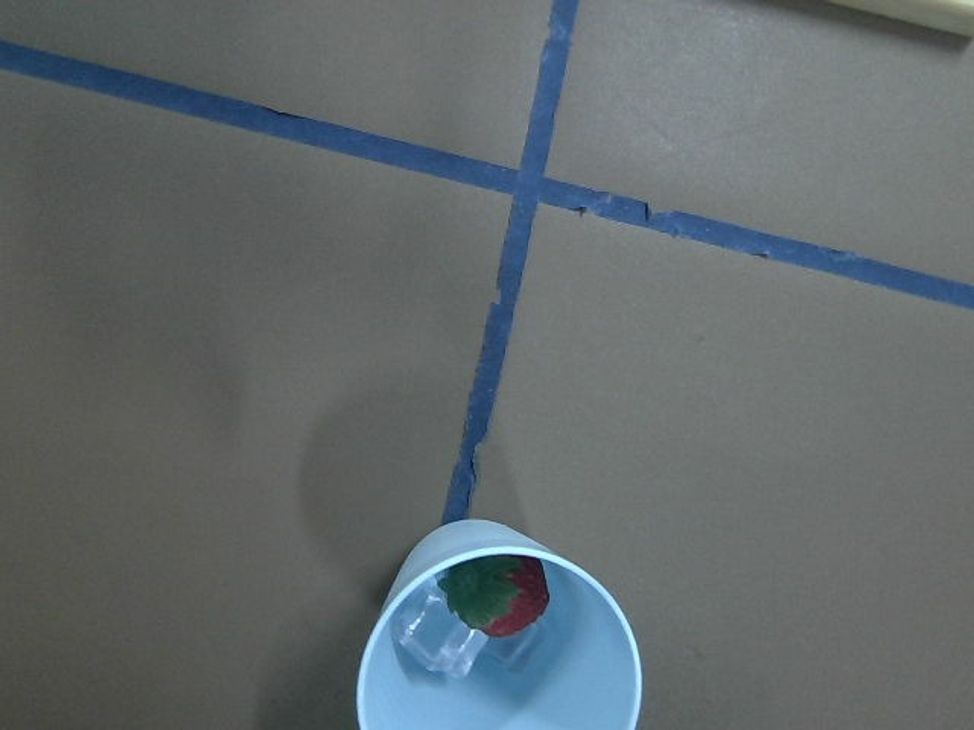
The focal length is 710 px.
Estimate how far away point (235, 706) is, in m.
0.261
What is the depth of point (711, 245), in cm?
28.1
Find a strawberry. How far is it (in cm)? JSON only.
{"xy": [495, 592], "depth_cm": 24.2}
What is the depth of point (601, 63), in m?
0.275
